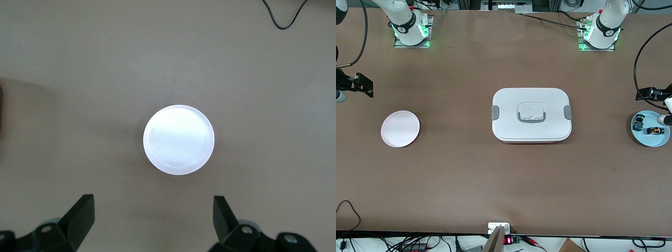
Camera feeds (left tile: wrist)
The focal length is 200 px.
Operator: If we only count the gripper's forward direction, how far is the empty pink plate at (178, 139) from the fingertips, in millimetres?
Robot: 377 mm.
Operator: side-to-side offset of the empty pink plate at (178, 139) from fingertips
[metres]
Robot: Right 0.039 m.
